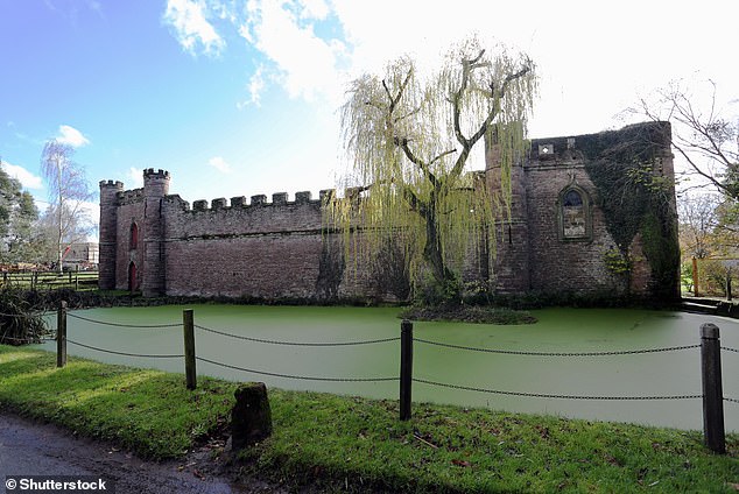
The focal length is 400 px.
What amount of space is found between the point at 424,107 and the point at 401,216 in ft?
7.77

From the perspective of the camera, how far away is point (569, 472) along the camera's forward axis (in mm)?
2416

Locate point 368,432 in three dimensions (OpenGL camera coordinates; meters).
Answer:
(0.00, -1.39, -2.98)

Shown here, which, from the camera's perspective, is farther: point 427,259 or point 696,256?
point 696,256

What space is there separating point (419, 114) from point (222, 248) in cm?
1019

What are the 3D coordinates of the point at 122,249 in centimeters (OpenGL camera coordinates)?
(-1154, -14, -1867)

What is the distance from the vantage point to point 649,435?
2807 millimetres

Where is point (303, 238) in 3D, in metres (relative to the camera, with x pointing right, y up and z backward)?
(-2.32, 0.31, -14.03)

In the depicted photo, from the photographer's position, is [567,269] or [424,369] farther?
[567,269]

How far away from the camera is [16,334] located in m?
7.20

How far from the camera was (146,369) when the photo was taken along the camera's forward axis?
4.82 meters

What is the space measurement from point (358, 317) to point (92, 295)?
11.2 m

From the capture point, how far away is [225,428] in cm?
329

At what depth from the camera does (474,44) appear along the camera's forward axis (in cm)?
856

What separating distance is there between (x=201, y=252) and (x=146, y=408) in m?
13.2

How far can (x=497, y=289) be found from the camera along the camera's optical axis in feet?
34.9

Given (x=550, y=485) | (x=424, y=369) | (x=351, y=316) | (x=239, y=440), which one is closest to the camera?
(x=550, y=485)

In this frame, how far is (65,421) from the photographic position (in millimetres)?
3525

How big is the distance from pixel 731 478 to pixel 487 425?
4.58ft

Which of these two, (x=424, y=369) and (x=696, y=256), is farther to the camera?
(x=696, y=256)

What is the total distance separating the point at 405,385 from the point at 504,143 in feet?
22.1

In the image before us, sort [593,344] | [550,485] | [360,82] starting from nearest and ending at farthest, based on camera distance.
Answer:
[550,485]
[593,344]
[360,82]

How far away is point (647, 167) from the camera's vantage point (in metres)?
10.2
